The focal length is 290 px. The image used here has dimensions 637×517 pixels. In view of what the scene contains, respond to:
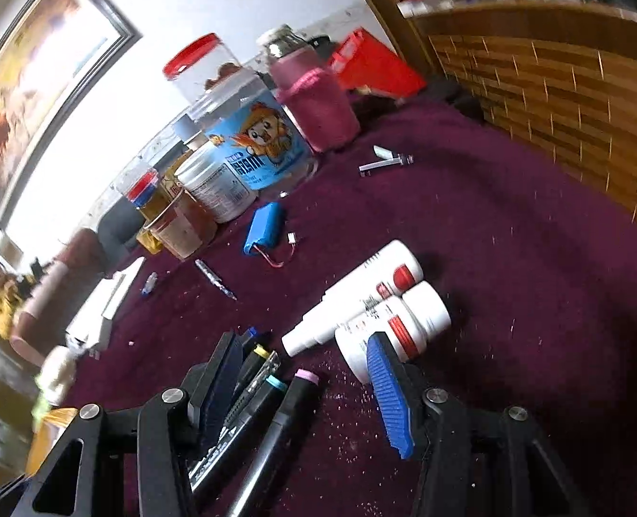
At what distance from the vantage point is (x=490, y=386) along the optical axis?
11.4 centimetres

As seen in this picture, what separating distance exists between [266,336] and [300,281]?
53 mm

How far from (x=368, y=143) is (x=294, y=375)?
266 mm

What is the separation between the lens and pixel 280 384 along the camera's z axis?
0.546 feet

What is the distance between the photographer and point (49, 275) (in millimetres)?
1100

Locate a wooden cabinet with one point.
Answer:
(561, 101)

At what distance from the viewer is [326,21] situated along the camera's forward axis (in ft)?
3.92

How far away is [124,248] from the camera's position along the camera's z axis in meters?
1.43

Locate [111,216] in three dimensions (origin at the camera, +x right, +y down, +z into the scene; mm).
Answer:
(-1212, -257, 1399)

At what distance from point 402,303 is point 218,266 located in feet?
0.81

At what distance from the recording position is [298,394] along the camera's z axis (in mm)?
153

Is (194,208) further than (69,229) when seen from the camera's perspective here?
No

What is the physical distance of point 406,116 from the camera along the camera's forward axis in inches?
12.12

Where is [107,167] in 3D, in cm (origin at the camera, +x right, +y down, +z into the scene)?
(-127.6, -57.3, 138.6)

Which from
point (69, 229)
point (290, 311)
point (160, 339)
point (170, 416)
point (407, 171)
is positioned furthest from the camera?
point (69, 229)

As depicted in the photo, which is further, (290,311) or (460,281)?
(290,311)

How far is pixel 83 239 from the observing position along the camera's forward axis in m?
1.43

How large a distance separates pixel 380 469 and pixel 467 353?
73 millimetres
